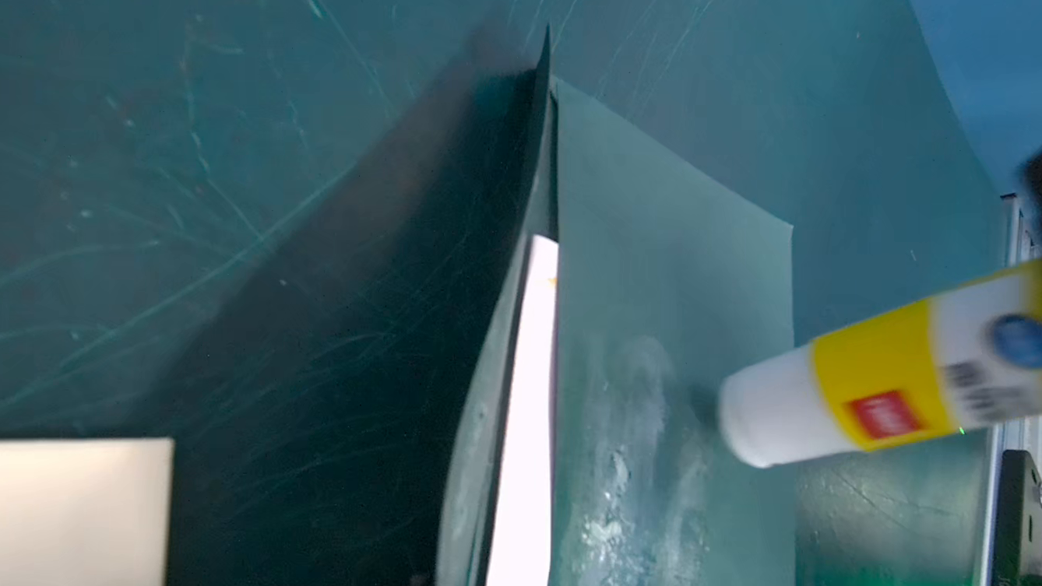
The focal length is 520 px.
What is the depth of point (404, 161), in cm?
10.7
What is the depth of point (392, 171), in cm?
10.5
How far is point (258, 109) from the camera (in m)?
0.092
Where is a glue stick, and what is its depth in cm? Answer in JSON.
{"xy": [980, 356], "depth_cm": 10.0}
